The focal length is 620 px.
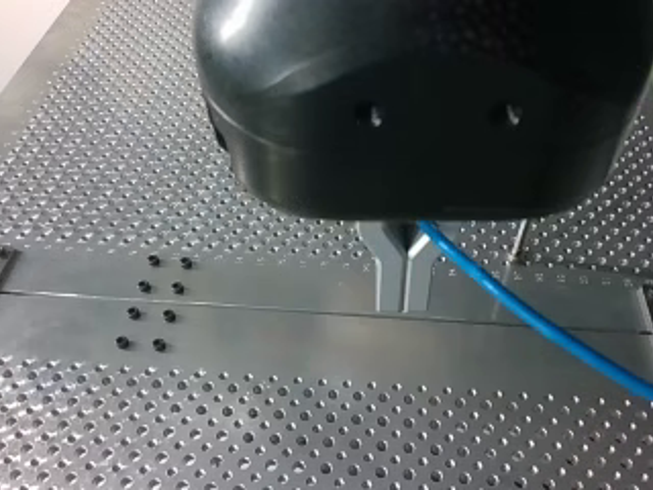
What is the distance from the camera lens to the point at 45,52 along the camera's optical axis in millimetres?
831

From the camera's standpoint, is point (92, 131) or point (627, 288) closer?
point (627, 288)

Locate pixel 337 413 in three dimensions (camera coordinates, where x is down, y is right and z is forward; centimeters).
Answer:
(13.0, 0.9, 47.5)

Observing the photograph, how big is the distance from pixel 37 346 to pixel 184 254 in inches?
5.71

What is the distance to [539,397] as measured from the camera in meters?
0.481

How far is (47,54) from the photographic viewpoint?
0.826m

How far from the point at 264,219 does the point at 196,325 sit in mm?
137

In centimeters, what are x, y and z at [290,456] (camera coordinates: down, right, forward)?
(15.5, -2.6, 45.3)

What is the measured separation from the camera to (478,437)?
1.509ft

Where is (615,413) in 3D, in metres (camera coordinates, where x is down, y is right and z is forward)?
(0.132, 0.226, 0.472)

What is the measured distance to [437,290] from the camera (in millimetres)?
556

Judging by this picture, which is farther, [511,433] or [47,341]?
[47,341]

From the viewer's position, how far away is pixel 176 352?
0.517 metres

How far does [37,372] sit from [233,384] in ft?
0.516

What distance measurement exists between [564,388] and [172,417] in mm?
308

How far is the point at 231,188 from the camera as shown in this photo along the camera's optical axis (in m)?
0.652

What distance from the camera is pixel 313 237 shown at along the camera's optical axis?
0.602 metres

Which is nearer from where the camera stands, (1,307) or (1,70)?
(1,307)

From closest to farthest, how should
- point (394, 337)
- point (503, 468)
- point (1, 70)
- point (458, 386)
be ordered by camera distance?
point (503, 468) < point (458, 386) < point (394, 337) < point (1, 70)

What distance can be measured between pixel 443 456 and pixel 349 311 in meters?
0.149

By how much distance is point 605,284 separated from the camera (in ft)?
1.822

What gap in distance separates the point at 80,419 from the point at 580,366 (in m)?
0.397

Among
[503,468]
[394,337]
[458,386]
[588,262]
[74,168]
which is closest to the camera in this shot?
[503,468]
